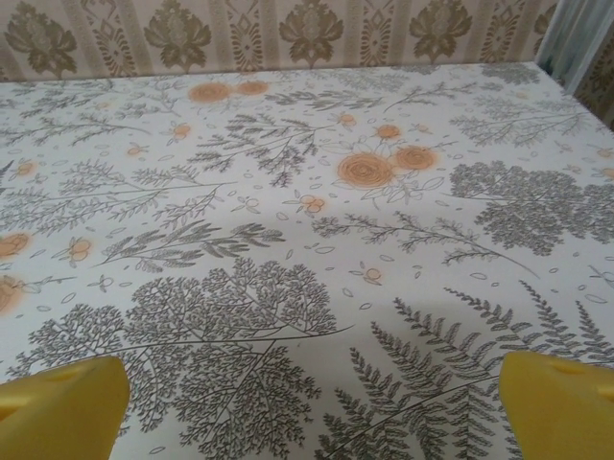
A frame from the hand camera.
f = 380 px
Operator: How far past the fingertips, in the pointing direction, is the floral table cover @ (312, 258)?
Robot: ~122 millimeters
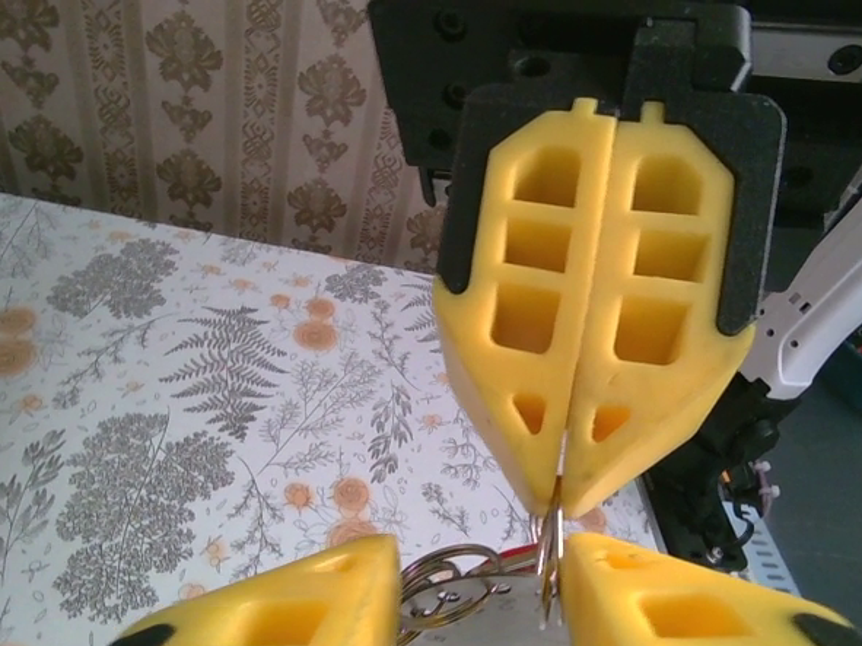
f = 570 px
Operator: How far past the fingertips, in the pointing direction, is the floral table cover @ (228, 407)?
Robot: ~323 millimeters
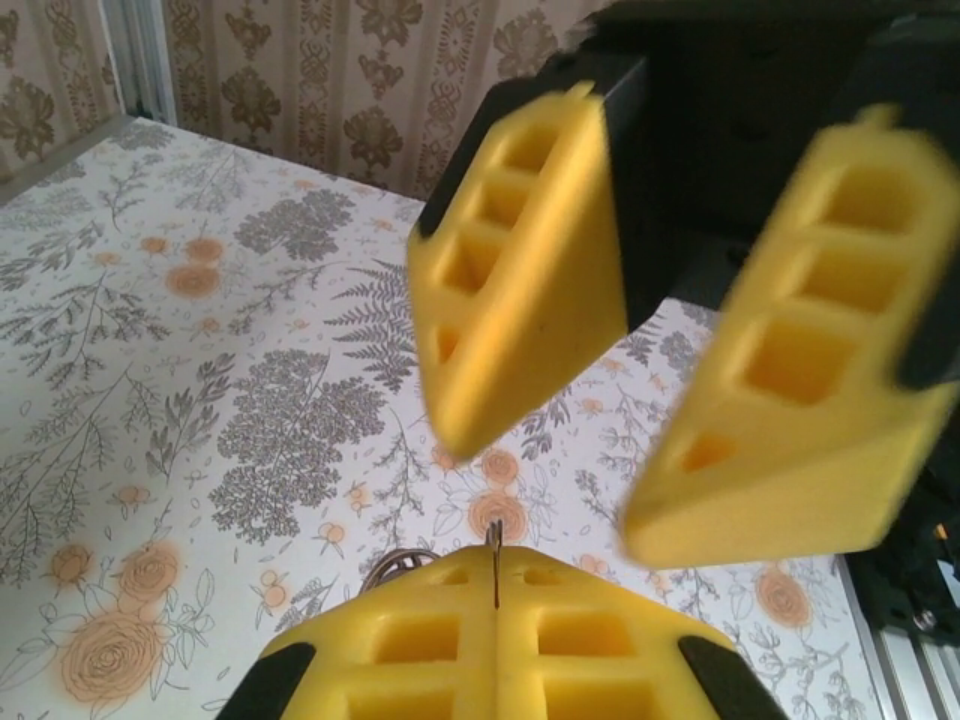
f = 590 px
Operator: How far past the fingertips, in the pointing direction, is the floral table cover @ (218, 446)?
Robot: ~243 millimeters
